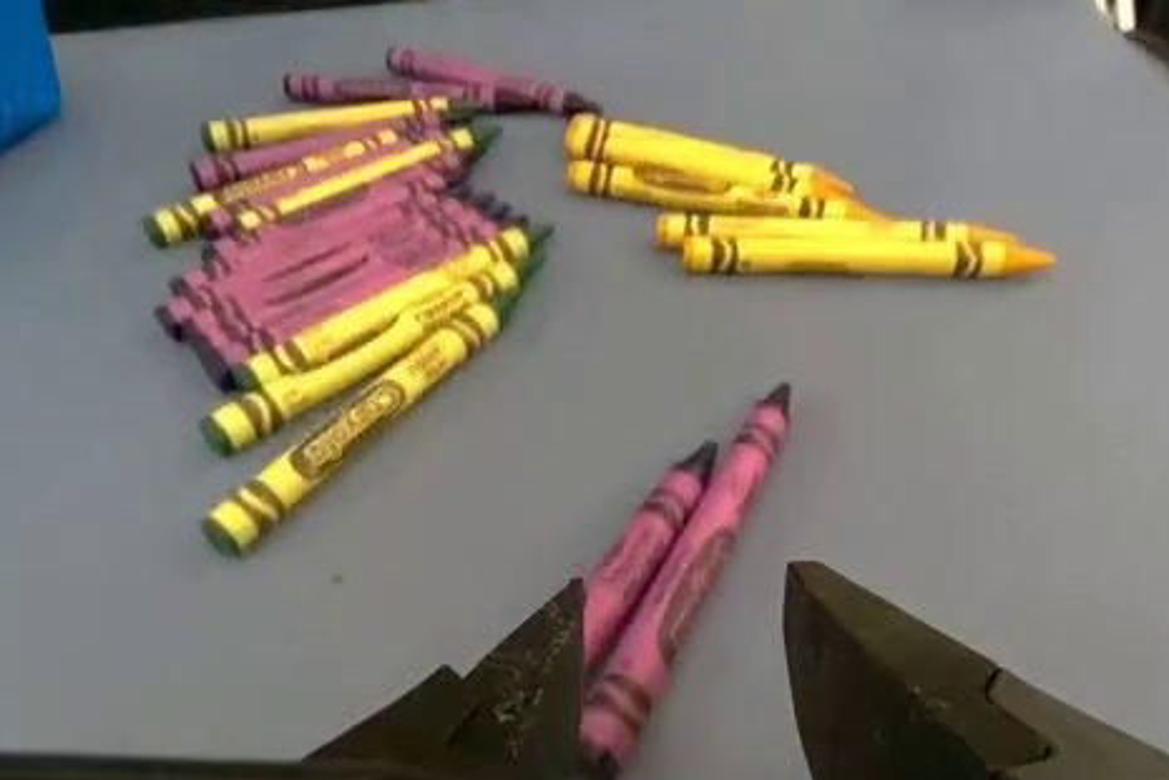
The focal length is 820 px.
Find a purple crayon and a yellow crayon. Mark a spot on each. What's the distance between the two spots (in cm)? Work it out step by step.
Purple crayon: pixel (629, 688), depth ≈ 12.0 cm
Yellow crayon: pixel (715, 255), depth ≈ 20.6 cm
Gap in the image plane ≈ 8.9 cm
Depth gap = 20.6 − 12.0 = 8.6 cm
Distance = √(gap in the image plane² + depth gap²) = √(8.9² + 8.6²) = 12.4 cm
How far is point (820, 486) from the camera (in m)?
0.16
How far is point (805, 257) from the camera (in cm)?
20.5
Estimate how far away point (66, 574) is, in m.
0.14
